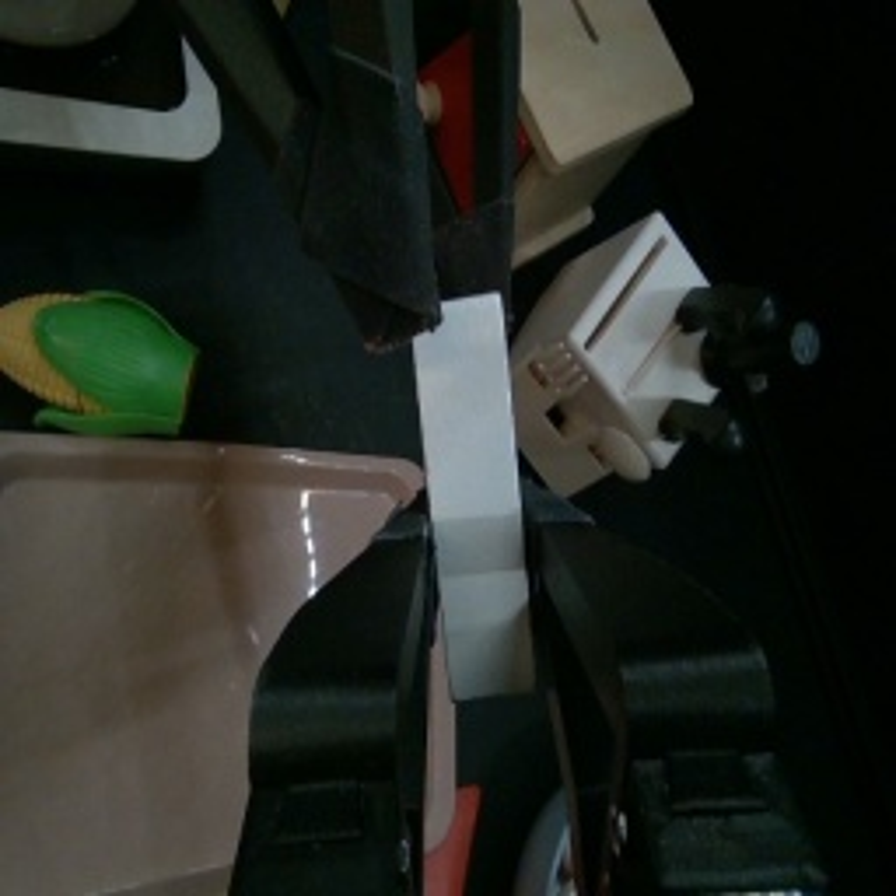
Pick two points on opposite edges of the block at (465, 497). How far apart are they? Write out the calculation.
Actual size ≈ 1.9 cm
Edges: (432, 501), (519, 492)
Size in the image = √((519 − 432)² + (501 − 492)²) = 87 px
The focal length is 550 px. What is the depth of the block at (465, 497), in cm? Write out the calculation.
Distance from the camera = focal length × actual size ÷ size in the image = 550 × 1.9 ÷ 87 = 12.0 cm
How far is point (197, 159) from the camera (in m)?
0.27
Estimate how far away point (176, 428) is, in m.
0.24
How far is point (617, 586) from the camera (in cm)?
9.0
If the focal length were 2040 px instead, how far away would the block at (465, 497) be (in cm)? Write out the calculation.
Distance from the camera = focal length × actual size ÷ size in the image = 2040 × 1.9 ÷ 87 = 44.6 cm
